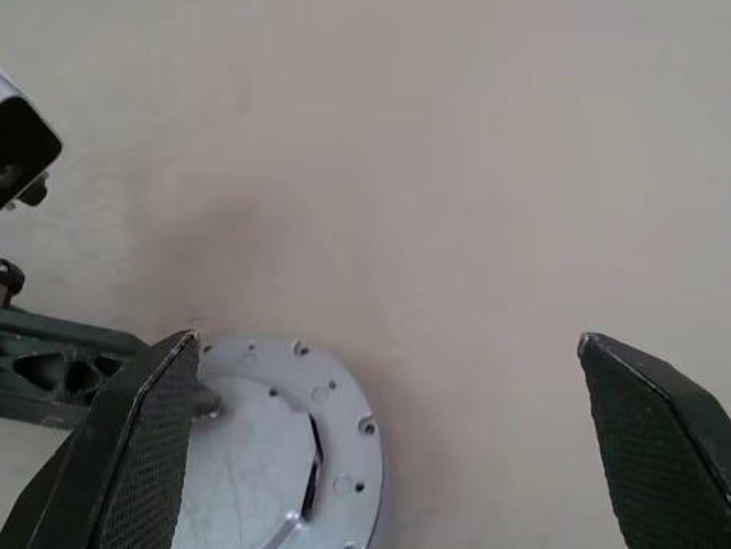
At what distance from the camera does the surface at 161,528 appear? (Unit: cm) Answer: 7.8 cm
The surface at 184,460 is how far from the camera? (Unit: cm) Answer: 9.1 cm
farther from camera: the surface at 274,435 than the surface at 72,245? Answer: no
